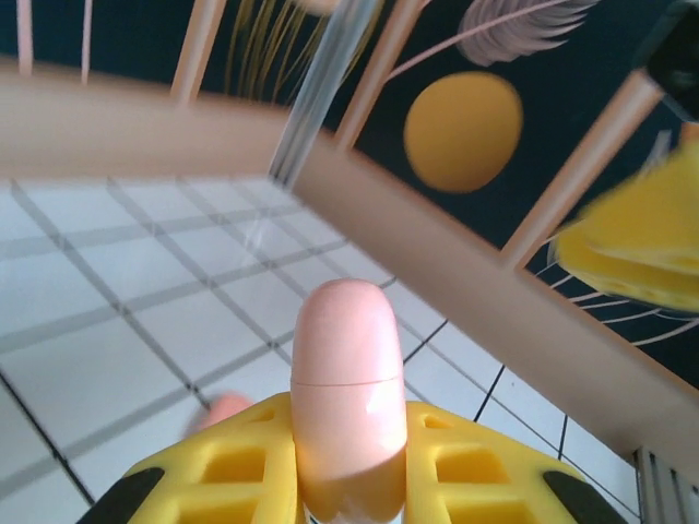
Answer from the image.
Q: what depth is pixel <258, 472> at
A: 70 millimetres.
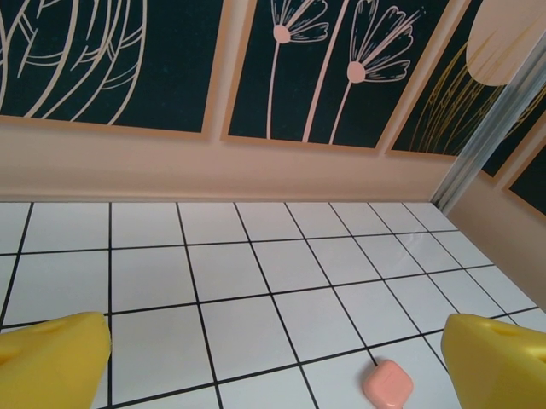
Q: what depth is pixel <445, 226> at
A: 737 millimetres.
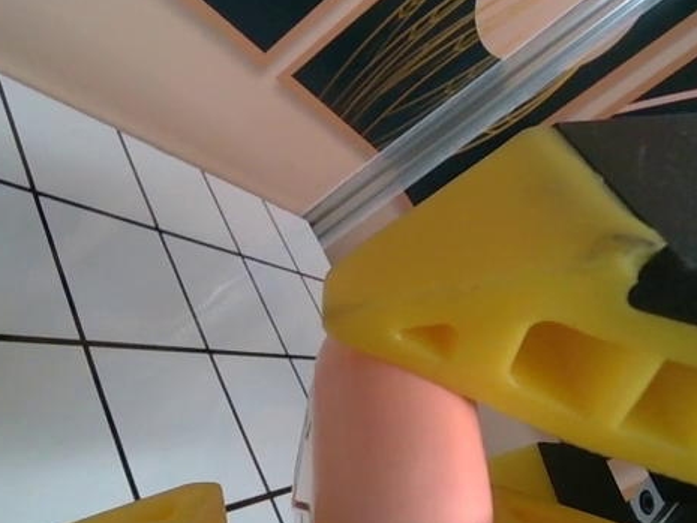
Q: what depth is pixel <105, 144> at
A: 434 millimetres.
